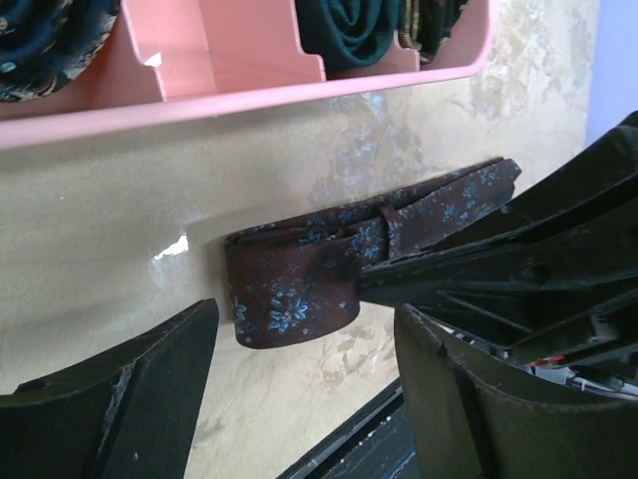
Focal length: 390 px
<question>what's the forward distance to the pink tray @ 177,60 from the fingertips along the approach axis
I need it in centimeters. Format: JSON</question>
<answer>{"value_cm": 10.0}</answer>
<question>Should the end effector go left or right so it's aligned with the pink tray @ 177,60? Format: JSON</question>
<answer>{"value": "left"}</answer>
